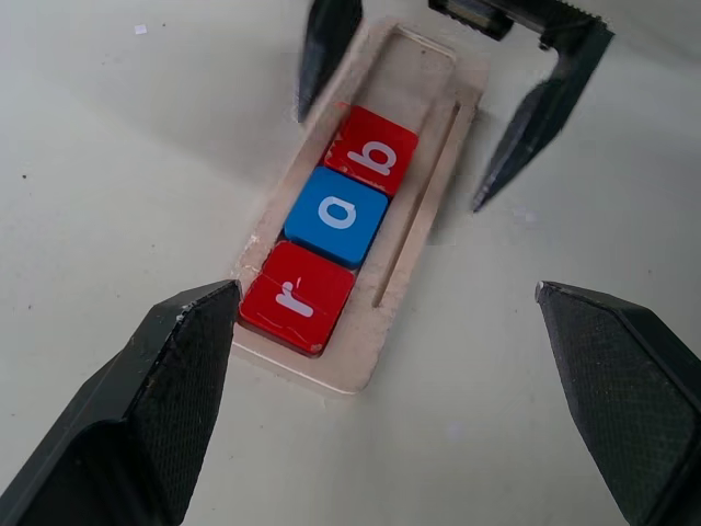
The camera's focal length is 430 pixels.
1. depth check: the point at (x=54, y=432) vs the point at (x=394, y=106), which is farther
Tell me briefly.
The point at (x=394, y=106), I'd say.
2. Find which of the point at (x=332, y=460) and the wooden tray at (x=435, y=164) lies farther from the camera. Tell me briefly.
That's the wooden tray at (x=435, y=164).
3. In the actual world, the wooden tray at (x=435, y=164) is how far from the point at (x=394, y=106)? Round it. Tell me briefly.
It comes to 0.03 m.
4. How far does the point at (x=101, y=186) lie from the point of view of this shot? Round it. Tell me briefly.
The camera is 0.16 m from the point at (x=101, y=186).
